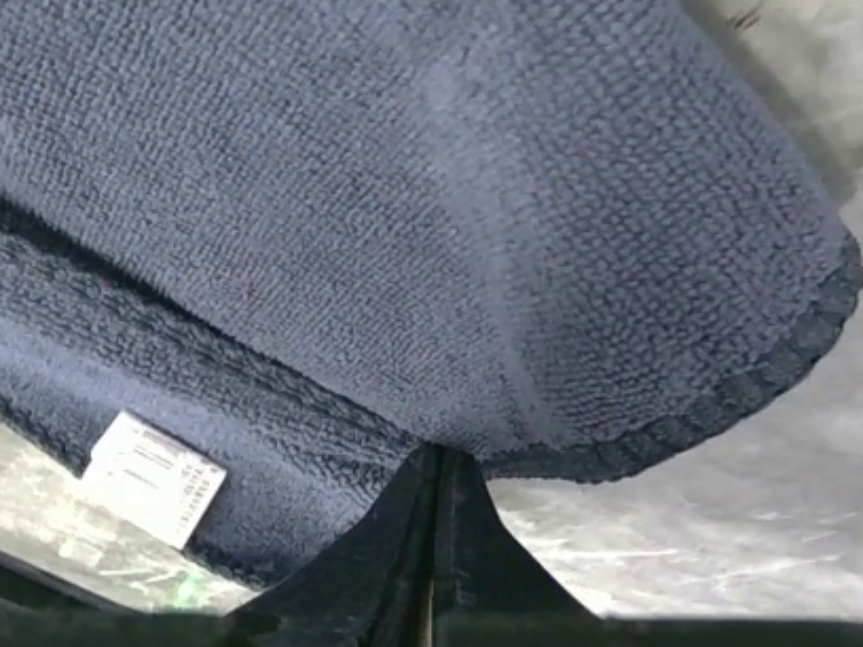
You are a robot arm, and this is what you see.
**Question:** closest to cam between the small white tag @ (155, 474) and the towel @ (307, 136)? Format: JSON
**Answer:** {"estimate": "towel"}

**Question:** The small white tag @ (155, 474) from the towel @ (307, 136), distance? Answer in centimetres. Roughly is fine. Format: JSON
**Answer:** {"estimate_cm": 9}

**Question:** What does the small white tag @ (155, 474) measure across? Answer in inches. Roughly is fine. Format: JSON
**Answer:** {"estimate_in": 1}

